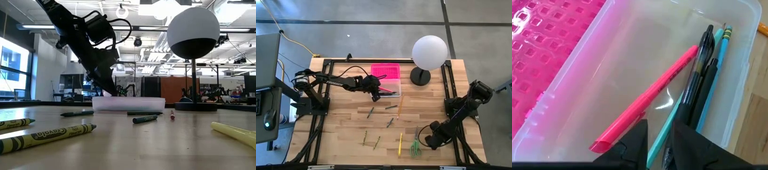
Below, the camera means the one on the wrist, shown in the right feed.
the light blue pencil located at 717,70 offset left or right of the gripper	5.8 cm to the right
left or right from the fingertips to the black pen located at 695,70	right
pre-approach gripper alignment for the pink pen located at 650,97	0.6 cm to the left, 0.3 cm up
